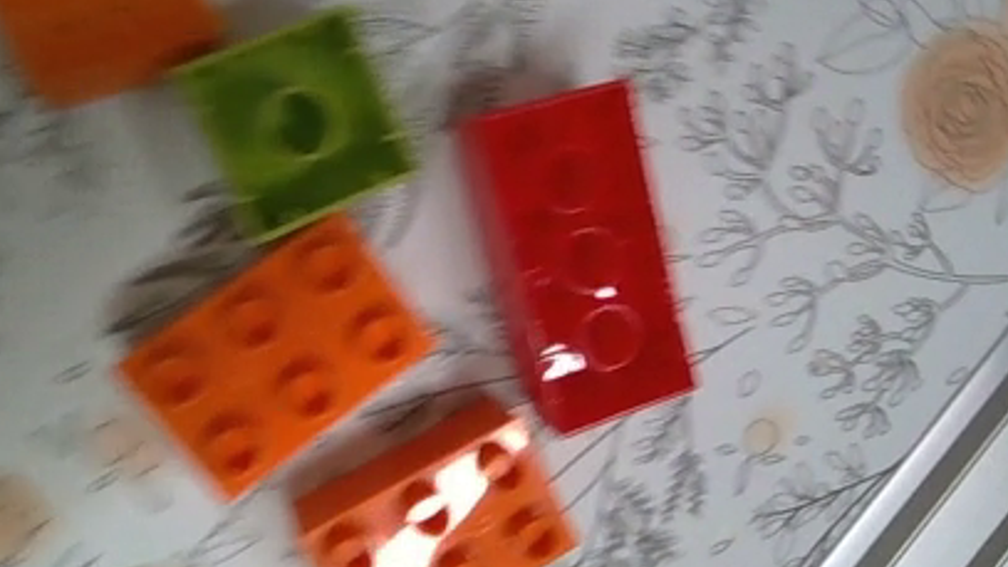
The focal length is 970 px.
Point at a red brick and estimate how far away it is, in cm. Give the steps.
Position in the image: (578, 253)
Edges: (540, 97), (616, 417)
Apparent size = sqrt((616 - 540)^2 + (417 - 97)^2) = 329 px
Physical size: about 6.4 cm
Depth = focal length * physical size / apparent size = 970 * 6.4 / 329 = 18.9 cm
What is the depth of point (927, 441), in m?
0.25
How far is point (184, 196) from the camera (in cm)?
18.0
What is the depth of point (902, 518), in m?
0.25
